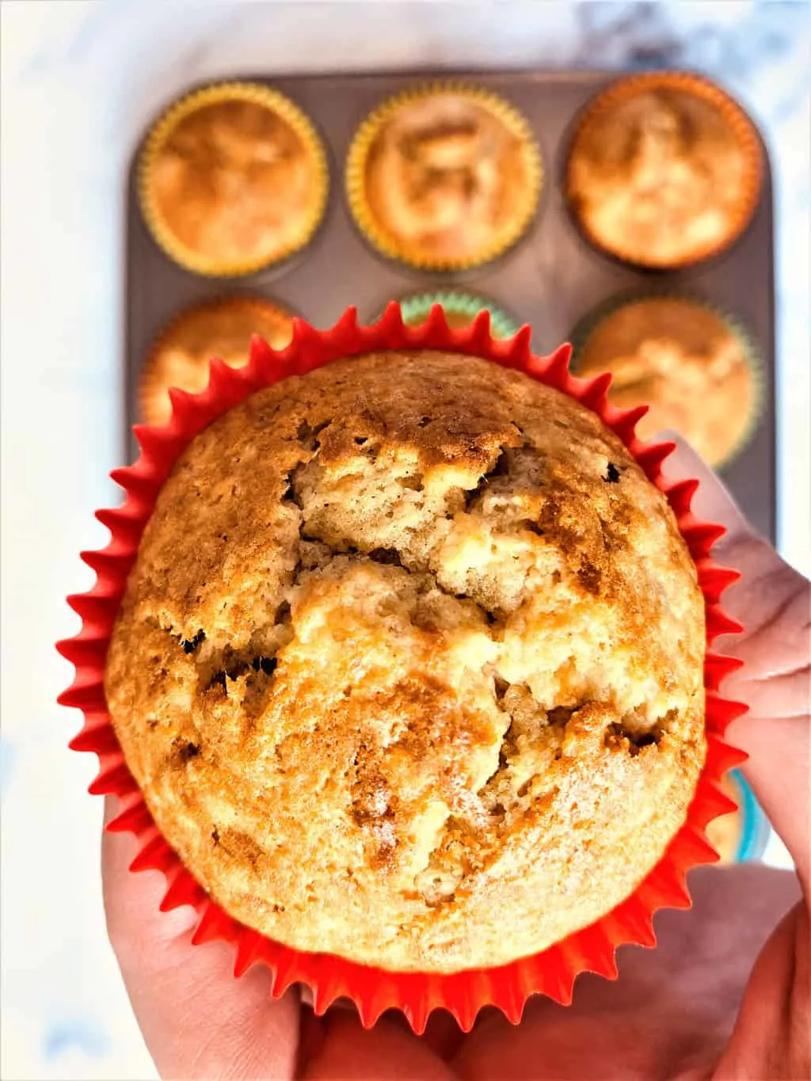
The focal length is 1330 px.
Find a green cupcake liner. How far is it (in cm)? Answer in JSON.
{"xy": [458, 307], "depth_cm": 53.9}
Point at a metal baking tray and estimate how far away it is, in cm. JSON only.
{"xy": [509, 281], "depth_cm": 54.9}
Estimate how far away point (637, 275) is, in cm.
55.2
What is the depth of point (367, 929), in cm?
37.0
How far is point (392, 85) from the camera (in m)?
0.55
